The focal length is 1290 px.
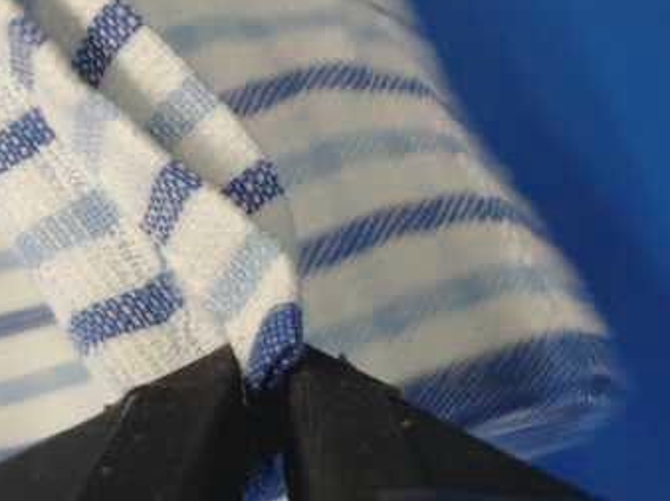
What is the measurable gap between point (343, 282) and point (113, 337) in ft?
0.208

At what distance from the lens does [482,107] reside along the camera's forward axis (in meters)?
0.262

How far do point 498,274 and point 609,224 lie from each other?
0.96 inches

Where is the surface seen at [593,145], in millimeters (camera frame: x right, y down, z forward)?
(51, -20, 257)

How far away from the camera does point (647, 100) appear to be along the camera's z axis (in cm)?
26.0

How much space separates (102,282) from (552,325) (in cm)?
9.0

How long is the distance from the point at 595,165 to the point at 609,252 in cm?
1.8

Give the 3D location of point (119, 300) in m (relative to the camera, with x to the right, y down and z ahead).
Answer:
(-0.032, 0.007, 0.191)

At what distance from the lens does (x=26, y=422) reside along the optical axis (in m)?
0.242

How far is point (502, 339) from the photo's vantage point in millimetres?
240

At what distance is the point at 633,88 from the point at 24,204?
0.127 m

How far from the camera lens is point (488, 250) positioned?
0.810 ft

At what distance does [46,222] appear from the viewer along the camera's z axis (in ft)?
0.641

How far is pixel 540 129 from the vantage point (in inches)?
10.21

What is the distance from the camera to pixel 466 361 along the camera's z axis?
0.238 metres

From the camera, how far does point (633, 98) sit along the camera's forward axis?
260 millimetres

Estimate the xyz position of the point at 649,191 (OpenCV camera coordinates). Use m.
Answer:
(0.060, -0.011, 0.252)

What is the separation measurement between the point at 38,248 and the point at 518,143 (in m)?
0.105
